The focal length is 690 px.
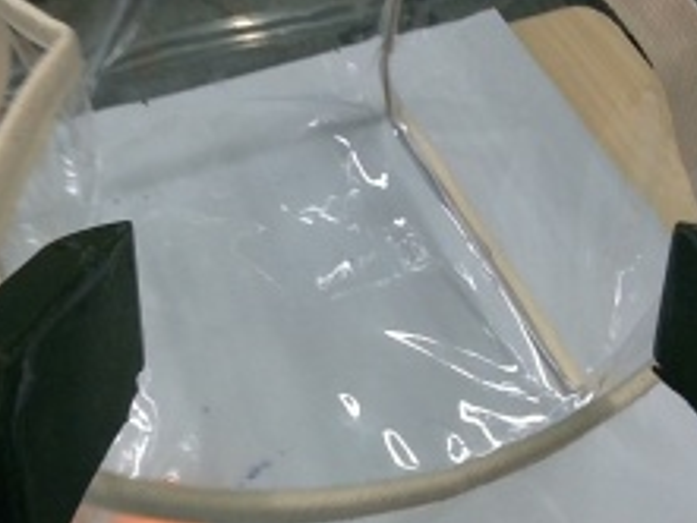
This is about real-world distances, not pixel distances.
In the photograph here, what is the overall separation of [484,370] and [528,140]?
152 millimetres

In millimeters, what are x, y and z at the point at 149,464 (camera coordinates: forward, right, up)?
(305, -87, -89)

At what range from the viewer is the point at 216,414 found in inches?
12.50

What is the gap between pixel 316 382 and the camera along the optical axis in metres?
0.33

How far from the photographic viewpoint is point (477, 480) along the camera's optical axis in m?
0.11

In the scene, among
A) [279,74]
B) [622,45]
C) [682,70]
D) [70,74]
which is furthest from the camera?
[622,45]

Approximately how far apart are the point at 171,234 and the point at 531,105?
0.23 metres

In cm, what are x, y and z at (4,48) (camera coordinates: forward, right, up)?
(20.9, -10.8, 6.7)

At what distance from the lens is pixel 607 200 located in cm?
39.7

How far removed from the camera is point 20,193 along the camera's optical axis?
5.44 inches

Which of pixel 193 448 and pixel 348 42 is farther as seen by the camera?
pixel 348 42

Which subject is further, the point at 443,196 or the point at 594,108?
the point at 594,108

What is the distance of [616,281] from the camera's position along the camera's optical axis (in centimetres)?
36.9

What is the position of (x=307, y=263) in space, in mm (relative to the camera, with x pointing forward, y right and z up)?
(358, -21, 0)

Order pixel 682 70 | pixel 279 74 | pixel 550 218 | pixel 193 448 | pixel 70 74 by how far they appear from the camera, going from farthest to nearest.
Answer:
1. pixel 279 74
2. pixel 550 218
3. pixel 193 448
4. pixel 682 70
5. pixel 70 74

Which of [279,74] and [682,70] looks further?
[279,74]

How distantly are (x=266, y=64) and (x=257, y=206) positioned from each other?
0.317ft

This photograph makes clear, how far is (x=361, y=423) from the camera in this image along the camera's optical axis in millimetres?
321

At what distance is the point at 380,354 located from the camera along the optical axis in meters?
0.34

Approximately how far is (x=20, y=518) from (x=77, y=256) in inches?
1.21

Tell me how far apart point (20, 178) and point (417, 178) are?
27.6 centimetres

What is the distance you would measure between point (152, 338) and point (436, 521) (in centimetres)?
15.5

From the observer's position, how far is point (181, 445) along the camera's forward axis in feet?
1.02
